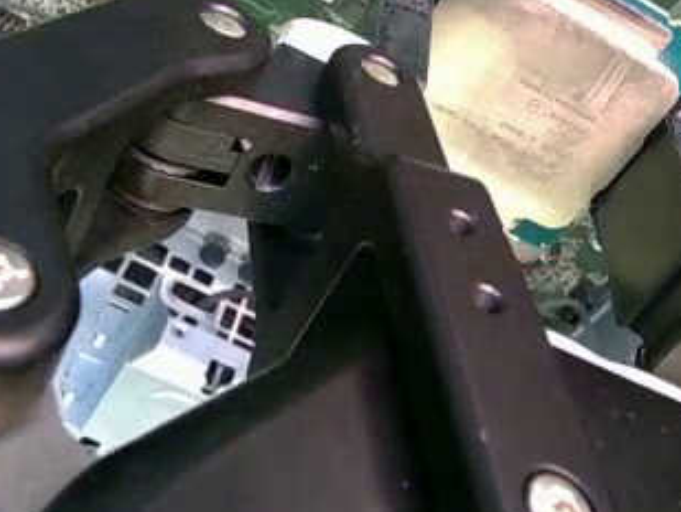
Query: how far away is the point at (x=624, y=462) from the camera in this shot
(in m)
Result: roughly 0.079 m
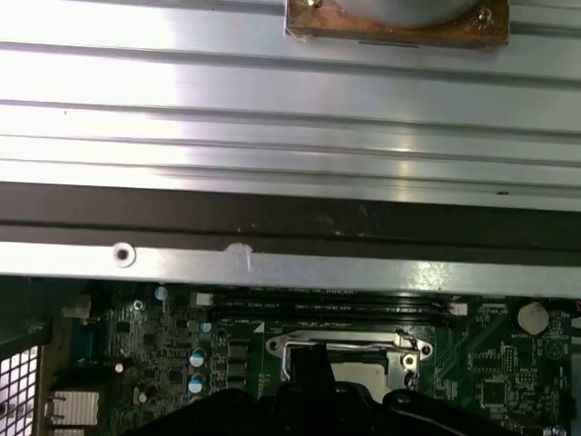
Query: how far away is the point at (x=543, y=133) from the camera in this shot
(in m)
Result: roughly 0.260 m
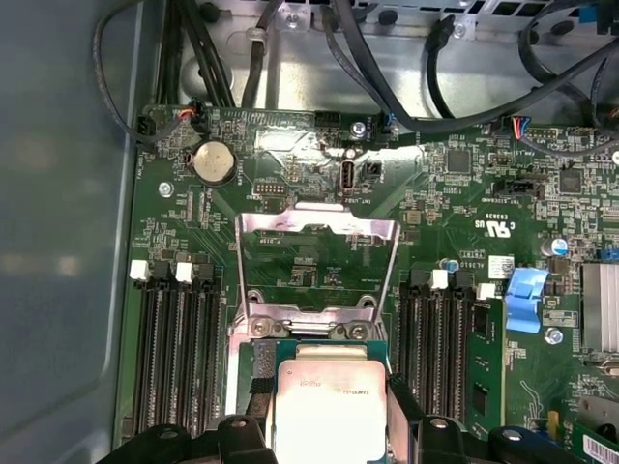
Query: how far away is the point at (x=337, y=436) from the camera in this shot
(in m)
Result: roughly 0.145 m
